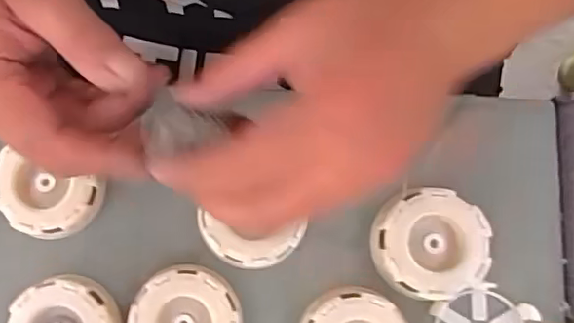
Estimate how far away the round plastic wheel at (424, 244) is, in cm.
31.3
